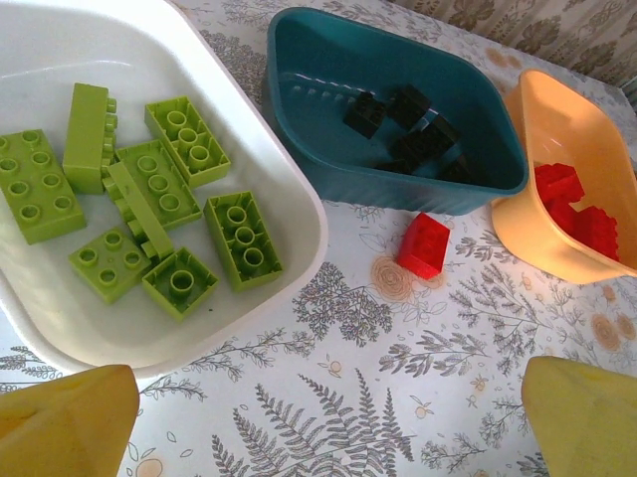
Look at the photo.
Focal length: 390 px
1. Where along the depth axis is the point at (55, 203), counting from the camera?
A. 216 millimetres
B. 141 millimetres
A
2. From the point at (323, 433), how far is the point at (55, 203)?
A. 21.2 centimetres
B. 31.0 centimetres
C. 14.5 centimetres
A
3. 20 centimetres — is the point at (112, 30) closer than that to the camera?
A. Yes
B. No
B
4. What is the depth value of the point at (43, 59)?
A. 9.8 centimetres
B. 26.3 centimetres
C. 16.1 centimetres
B
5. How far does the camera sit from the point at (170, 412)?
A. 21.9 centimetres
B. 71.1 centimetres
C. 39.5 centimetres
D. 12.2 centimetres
A
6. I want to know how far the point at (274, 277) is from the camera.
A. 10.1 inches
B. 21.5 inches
A
